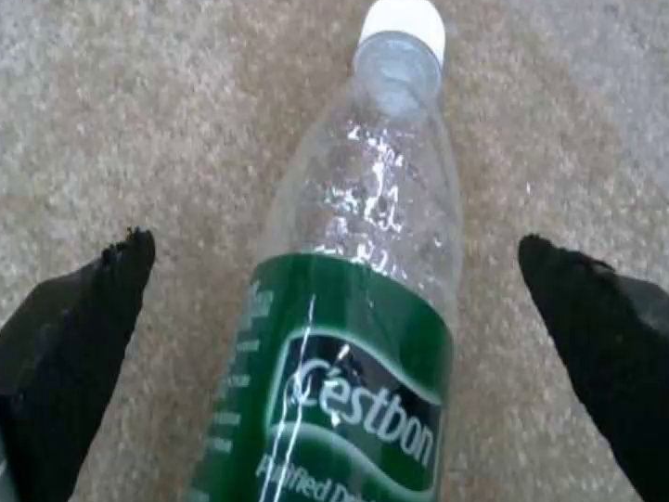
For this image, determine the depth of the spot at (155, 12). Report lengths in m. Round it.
Its depth is about 0.18 m.
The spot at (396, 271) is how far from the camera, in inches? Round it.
About 4 in from the camera.
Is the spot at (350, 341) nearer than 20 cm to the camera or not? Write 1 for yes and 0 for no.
1
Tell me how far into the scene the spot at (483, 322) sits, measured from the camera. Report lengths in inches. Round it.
About 7 in from the camera.
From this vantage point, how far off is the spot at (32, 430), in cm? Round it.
About 7 cm.
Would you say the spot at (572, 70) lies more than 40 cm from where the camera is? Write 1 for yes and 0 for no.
0
